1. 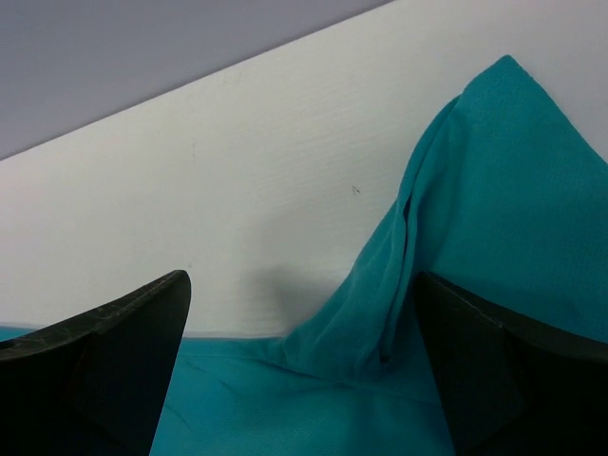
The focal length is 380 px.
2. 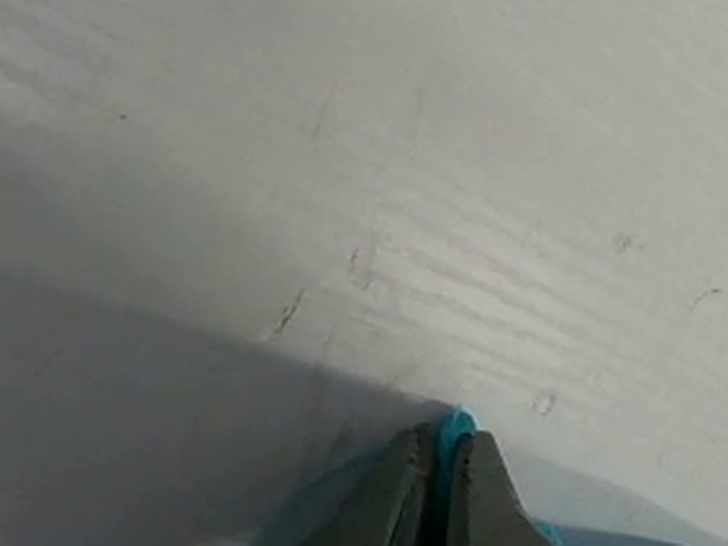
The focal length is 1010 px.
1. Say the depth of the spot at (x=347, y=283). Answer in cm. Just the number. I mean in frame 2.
13.8
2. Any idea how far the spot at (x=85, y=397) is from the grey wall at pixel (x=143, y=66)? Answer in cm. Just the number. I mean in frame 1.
18.7
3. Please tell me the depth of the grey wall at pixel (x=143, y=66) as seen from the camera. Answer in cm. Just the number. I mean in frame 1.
21.0
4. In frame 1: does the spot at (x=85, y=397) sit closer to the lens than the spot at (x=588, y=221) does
yes
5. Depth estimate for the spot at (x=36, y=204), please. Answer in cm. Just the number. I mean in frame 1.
26.1
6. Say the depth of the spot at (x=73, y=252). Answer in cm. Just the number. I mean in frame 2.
11.9
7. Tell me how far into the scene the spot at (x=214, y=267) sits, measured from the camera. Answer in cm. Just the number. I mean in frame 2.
12.8
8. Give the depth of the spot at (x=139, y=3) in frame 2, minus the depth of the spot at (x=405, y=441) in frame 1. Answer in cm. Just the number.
-2.6
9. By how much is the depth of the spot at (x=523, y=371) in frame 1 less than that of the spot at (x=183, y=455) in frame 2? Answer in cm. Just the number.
6.0
